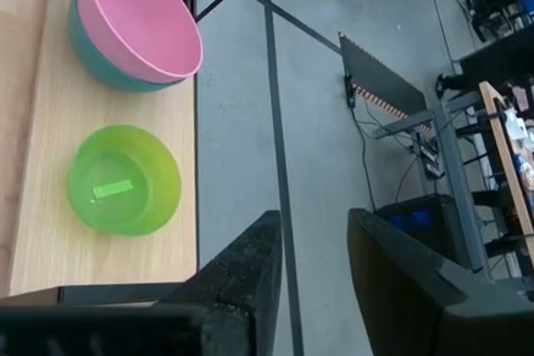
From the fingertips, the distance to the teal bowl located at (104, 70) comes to 37.7 centimetres.
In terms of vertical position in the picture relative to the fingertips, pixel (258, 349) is further down.
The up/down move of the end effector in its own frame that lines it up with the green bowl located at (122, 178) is 12.4 centimetres down.
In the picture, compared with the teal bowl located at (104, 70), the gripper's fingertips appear lower.
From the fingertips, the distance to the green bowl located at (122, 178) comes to 38.4 centimetres.
